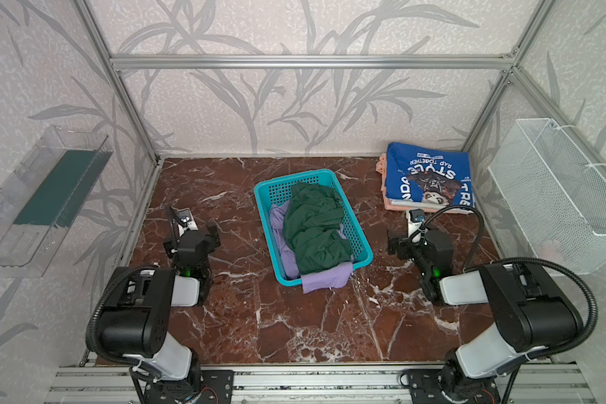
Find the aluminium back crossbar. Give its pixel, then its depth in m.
(477, 62), 0.961 m
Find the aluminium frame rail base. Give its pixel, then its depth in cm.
(112, 389), 75.9 cm
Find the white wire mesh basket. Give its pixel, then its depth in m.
(569, 228), 0.783 m
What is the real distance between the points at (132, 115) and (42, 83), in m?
0.350
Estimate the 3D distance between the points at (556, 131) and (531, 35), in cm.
30.1
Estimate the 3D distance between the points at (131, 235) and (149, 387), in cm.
48.2
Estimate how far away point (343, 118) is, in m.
1.168
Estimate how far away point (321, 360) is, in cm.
79.2
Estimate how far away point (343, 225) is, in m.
0.978
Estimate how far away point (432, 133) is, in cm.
122.1
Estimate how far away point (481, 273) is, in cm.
53.4
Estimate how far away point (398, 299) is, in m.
0.894
